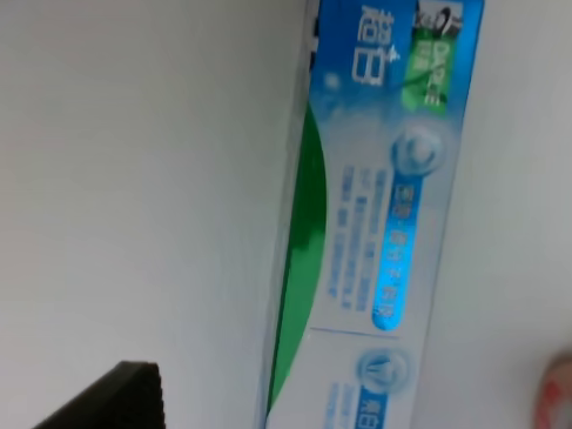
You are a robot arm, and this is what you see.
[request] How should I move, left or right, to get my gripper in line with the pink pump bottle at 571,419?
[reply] right
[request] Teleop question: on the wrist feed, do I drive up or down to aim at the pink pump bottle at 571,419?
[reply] down
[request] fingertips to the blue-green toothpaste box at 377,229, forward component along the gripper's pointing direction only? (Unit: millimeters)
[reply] 90
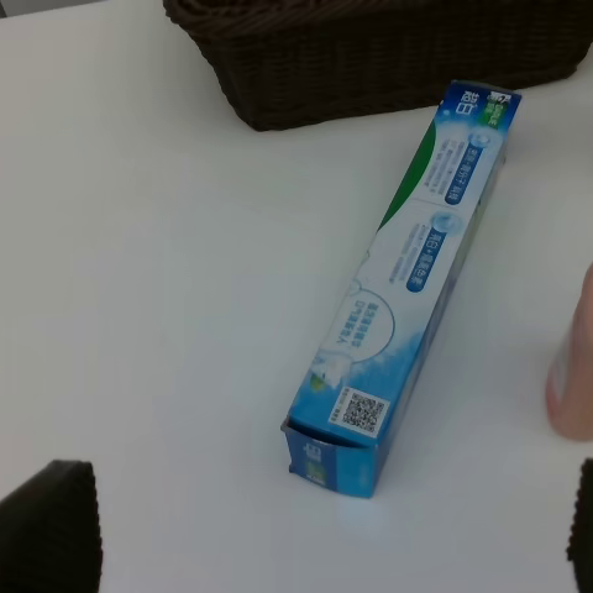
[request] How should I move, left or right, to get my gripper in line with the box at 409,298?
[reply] right
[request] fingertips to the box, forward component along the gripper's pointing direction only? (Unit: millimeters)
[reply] 217
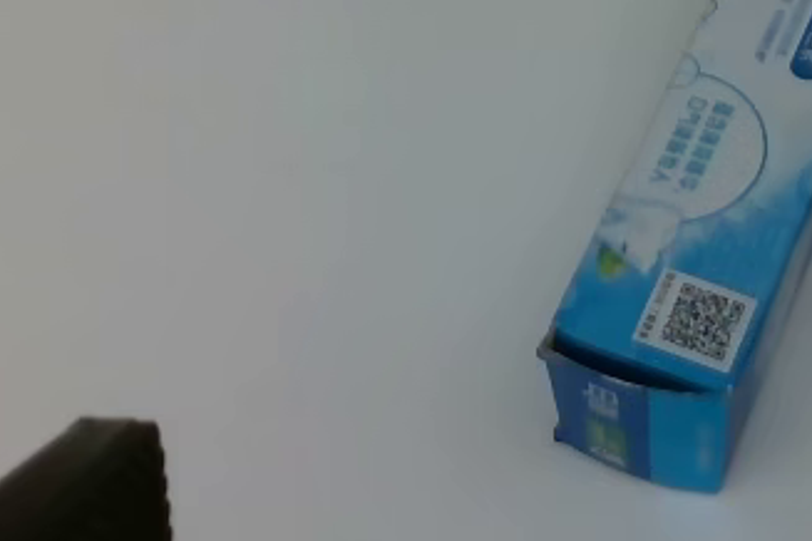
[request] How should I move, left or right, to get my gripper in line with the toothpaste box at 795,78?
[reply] right
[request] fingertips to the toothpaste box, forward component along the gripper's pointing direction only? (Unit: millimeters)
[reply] 220
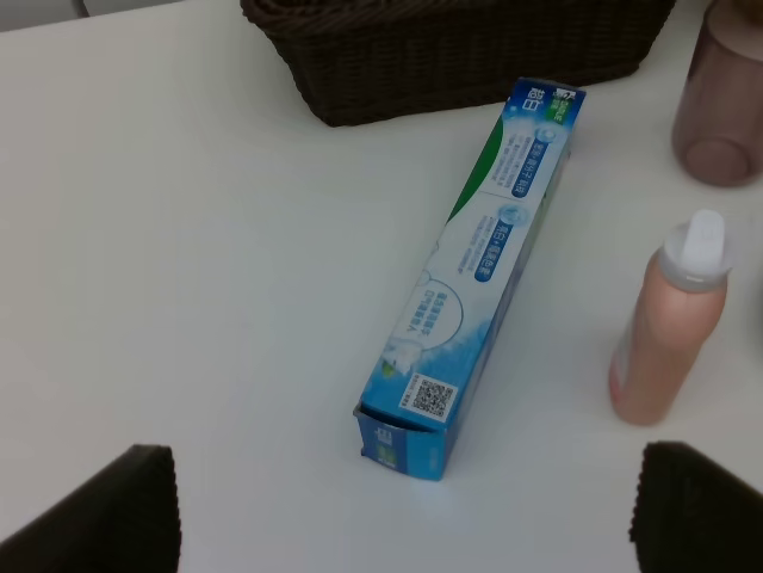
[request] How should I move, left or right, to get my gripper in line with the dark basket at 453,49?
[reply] right
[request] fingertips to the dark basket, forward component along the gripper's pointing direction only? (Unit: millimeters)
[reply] 377
